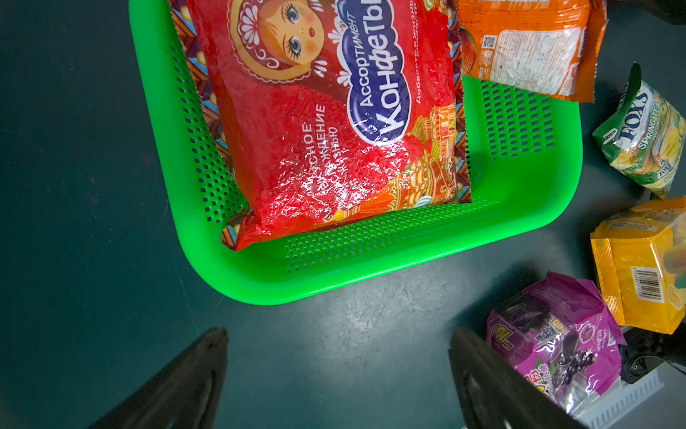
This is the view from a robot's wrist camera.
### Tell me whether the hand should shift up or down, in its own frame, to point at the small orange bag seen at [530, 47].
up

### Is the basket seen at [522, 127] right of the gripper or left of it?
right

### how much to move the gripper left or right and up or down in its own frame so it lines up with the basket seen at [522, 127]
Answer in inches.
right: 8.2 and up: 1.7

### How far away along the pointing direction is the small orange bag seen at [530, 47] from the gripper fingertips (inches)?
7.1

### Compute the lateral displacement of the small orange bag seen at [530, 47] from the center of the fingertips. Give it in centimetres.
right: 16.3

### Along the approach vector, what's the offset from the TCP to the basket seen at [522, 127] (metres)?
0.220

